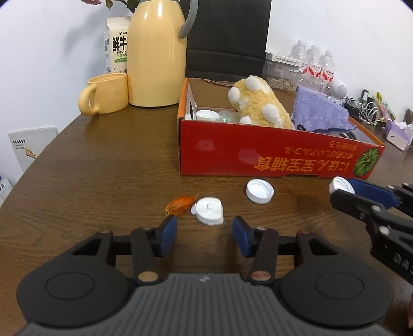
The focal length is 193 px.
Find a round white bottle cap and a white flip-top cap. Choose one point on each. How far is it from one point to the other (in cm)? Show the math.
Round white bottle cap: at (259, 191), depth ≈ 20.5 cm
White flip-top cap: at (208, 211), depth ≈ 17.6 cm
Difference across the image ≈ 5.9 cm
Depth difference = 20.5 - 17.6 = 2.9 cm
Total distance = √(difference across the image² + depth difference²) = √(5.9² + 2.9²) = 6.6 cm
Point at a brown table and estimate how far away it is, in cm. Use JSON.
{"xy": [103, 168], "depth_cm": 22.9}
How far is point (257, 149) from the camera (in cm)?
20.4
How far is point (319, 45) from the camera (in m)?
0.515
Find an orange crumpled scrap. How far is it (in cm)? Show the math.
Location: (179, 205)
Edge pixels: (165, 214), (198, 196)
Span in pixels = √((198 - 165)² + (214 - 196)²) = 38 px
Real span ≈ 3.8 cm
Depth = focal length × real span / span in pixels = 193 × 3.8 / 38 = 19.3 cm
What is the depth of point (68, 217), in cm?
16.1
